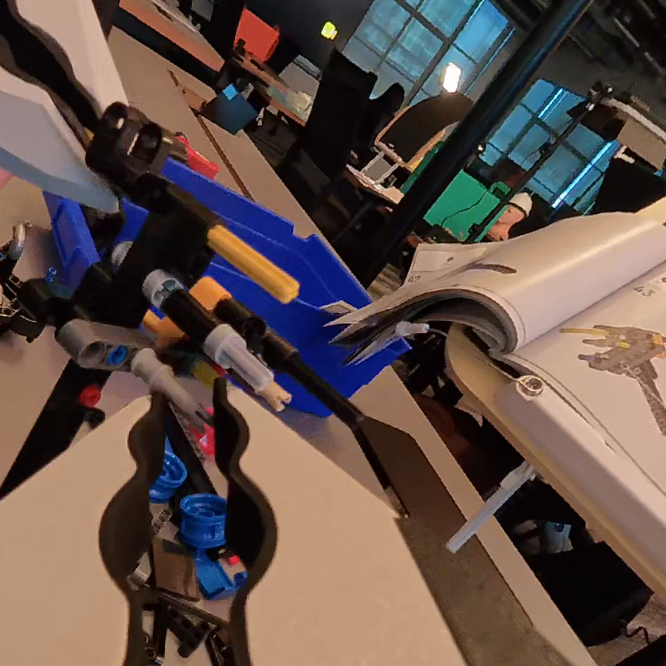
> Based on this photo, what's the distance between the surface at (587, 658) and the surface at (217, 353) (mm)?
~579 millimetres
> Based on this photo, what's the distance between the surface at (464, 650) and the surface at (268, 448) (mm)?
~47 millimetres
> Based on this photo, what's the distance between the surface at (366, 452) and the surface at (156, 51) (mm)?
~1633 millimetres
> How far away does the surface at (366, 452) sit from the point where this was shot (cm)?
That's 65.2 centimetres.
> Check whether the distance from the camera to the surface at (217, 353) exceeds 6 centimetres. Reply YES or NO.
YES
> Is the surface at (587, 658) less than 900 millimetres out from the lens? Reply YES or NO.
YES
